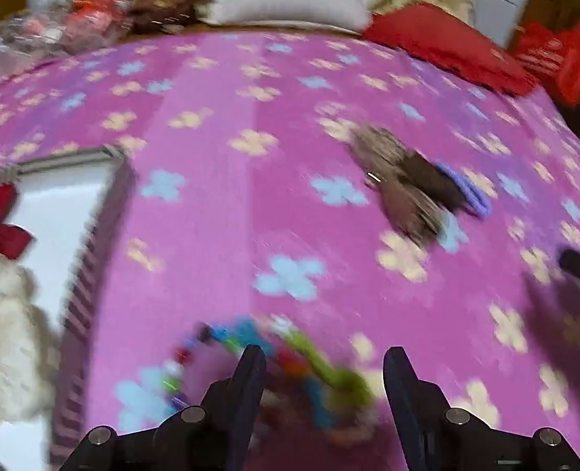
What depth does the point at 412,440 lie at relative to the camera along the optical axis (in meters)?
0.064

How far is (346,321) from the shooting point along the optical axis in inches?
7.54

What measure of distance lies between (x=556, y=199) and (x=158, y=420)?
18.78 inches

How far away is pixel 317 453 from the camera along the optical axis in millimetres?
140

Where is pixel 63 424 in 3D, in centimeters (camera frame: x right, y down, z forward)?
(-12.0, 8.9, 11.4)

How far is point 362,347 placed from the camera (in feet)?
0.594

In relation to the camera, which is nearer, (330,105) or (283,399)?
(283,399)

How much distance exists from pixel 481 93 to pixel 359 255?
0.503 meters

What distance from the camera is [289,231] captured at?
0.762 feet

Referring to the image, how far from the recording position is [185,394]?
0.155 meters

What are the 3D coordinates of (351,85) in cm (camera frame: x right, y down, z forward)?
(7.9, -20.9, 40.7)

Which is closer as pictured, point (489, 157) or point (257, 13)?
point (489, 157)

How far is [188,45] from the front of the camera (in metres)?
0.479

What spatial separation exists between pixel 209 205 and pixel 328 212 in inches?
3.60

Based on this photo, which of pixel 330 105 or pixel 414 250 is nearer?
pixel 414 250

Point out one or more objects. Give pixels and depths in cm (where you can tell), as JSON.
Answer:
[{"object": "bedspread", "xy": [327, 93], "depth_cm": 37.9}, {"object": "box", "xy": [81, 303], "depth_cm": 15.8}, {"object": "colourful bracelet", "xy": [295, 363]}]

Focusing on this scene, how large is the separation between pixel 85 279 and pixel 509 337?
11.46 inches

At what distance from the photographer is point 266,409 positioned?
15.5 cm
